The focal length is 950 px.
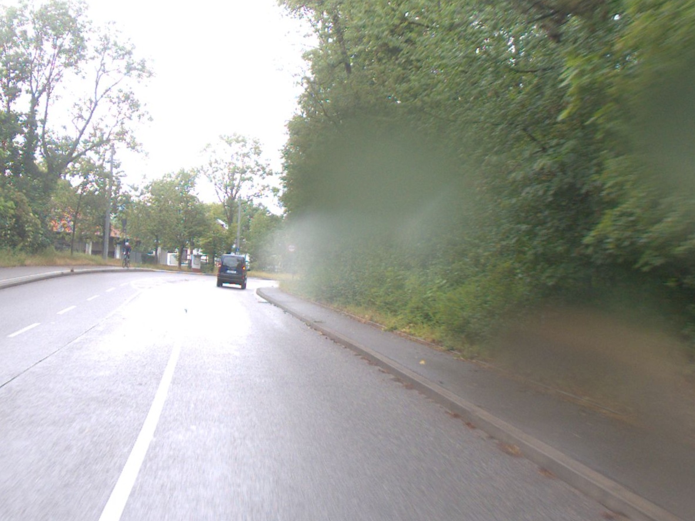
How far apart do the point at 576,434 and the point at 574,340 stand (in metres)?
5.14

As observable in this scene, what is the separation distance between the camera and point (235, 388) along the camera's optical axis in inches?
440

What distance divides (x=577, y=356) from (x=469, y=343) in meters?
2.49

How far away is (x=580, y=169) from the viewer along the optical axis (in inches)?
472

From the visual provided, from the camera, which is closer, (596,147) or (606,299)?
(596,147)

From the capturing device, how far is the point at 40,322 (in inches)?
751

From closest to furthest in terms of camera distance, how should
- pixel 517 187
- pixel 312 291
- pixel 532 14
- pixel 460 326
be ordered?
pixel 532 14
pixel 517 187
pixel 460 326
pixel 312 291

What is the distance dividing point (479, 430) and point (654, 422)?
5.10ft

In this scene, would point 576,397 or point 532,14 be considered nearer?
point 532,14

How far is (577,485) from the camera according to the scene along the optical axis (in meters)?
6.67

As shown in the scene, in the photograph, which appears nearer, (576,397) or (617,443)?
(617,443)

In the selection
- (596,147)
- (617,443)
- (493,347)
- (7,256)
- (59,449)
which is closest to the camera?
(59,449)

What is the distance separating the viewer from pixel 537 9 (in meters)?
8.91

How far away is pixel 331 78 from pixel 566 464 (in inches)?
1468

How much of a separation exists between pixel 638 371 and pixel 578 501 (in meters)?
4.12

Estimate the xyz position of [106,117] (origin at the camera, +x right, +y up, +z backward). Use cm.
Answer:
(-1655, 938, -6417)

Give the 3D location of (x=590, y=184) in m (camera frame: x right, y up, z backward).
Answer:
(2.71, 0.81, -10.81)

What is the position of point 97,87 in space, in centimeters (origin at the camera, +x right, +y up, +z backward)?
(-1658, 1094, -6195)

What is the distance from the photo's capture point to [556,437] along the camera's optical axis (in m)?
8.01

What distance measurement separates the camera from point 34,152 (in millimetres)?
59230

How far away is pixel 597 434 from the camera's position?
26.8 ft

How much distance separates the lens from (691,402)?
8.85 meters

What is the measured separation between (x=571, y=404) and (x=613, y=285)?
411 cm
